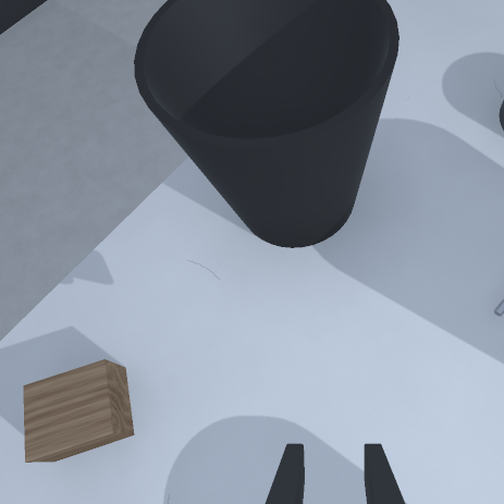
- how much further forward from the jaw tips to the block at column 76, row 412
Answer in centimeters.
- Only counting the approach direction, the block at column 76, row 412 is forward of the fingertip plane by 6 cm.
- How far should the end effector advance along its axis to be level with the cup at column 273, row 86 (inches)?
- The axial distance from the jaws to the cup at column 273, row 86 is 4 in.
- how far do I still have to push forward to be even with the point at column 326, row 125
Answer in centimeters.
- Measured along the approach axis, the fingertips are short of the point at column 326, row 125 by 3 cm.
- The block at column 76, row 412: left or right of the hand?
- To bring the tool in line with the block at column 76, row 412, nudge it left.
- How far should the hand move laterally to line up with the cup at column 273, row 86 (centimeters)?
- The left-right offset of the cup at column 273, row 86 with respect to the end effector is 3 cm left.
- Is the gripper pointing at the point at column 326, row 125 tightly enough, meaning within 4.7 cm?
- no
